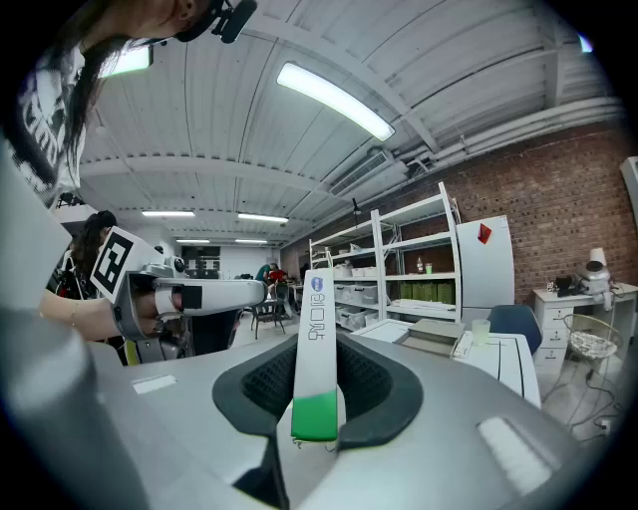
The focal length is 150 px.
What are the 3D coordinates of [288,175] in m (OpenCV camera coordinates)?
(-0.524, -1.431, 2.403)

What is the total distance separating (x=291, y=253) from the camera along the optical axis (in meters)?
6.038

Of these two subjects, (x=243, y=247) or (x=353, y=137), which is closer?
(x=353, y=137)

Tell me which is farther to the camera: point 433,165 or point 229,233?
point 229,233

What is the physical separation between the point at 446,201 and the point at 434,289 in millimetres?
1051

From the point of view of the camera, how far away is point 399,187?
225.8 cm

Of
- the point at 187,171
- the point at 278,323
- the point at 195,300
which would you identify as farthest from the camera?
the point at 278,323

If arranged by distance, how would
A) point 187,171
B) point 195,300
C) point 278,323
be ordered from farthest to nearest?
point 278,323
point 187,171
point 195,300

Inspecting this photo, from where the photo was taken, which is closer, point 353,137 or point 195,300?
point 195,300

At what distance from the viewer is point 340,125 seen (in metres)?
1.494

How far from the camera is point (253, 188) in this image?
279.7 cm

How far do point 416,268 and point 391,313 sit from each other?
829 mm

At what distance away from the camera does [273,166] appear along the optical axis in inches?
87.22

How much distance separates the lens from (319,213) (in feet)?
14.587

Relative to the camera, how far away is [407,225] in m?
2.292

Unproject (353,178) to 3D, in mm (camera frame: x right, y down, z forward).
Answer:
(571, -1312, 2292)

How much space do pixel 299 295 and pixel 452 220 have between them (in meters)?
4.438

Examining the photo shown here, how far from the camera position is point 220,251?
5275mm

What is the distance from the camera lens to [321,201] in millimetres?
3636

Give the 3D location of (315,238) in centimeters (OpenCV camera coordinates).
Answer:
(-10.5, -62.4, 479.4)

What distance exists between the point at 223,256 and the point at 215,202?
9.350 feet

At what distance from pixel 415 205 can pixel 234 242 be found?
236.97 inches

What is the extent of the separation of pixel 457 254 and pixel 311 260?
2950 mm
